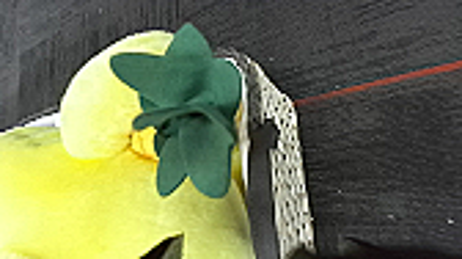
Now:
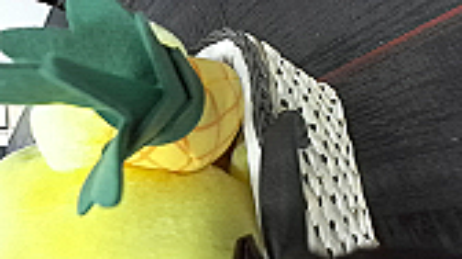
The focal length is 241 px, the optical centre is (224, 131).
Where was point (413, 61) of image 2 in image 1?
[366, 117]
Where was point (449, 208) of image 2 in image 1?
out of view
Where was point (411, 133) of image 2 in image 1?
[348, 197]
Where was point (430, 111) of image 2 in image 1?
[372, 177]
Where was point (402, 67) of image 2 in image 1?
[354, 119]
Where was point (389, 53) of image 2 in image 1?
[342, 100]
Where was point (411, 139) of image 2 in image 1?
[346, 203]
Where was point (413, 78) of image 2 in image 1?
[361, 135]
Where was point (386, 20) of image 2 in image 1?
[347, 63]
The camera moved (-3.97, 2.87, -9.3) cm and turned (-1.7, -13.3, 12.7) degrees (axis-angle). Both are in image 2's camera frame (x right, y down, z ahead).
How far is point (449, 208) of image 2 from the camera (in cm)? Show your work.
Same point in image 1: out of view, so can't triangulate
Depth by eye ≈ 32.8 cm
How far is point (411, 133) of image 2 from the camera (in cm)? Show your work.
Same point in image 1: (348, 197)
Lens distortion: small
Without the rotation = (348, 197) rotated by (1.7, 13.3, -12.7) degrees = (442, 160)
Shift in x = 442 - 411 = 31 px
Pixels from centre = 442 - 224 = 218 px
Depth = (focal length × move right - pixels from centre × move ahead) / shift = (241 × (-3.97) - 218 × (-9.3)) / 31 = (-956.77 - (-2027.4)) / 31 = 1070.63 / 31 = 34.5 cm
